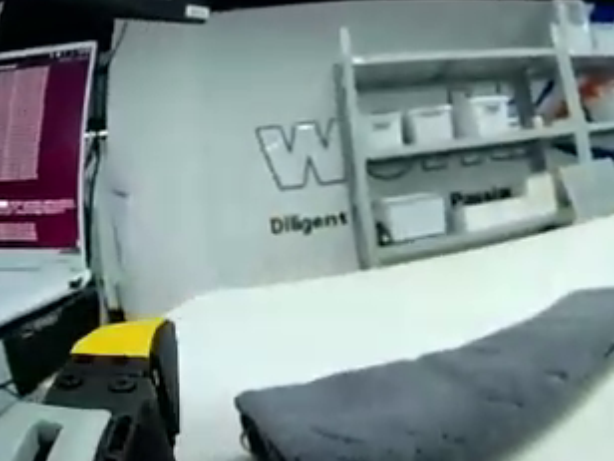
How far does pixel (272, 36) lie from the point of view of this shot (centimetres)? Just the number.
292.4
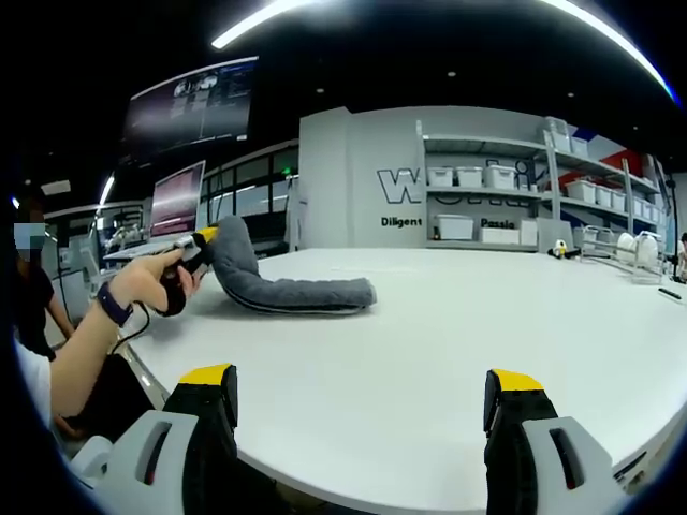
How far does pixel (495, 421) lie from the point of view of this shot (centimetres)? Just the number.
6.3
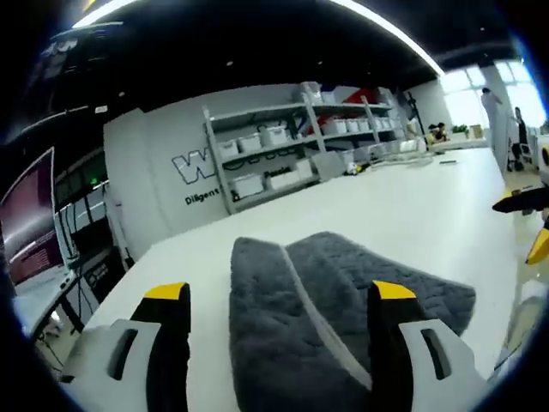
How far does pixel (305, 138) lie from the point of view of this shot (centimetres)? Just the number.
253.0
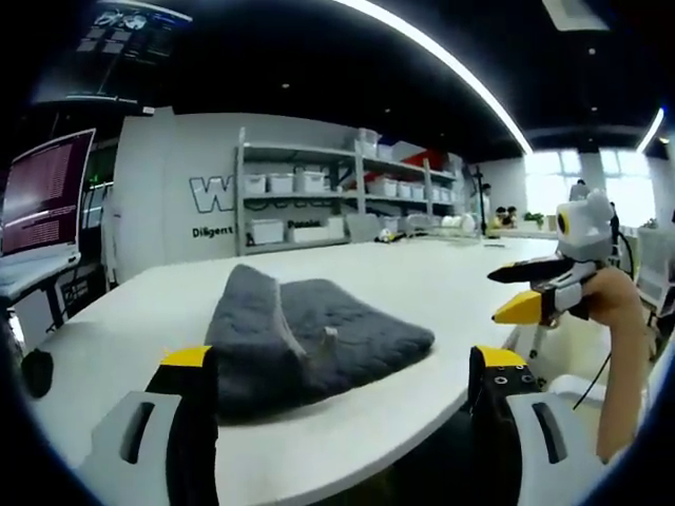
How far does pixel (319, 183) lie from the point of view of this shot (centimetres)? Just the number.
256.5
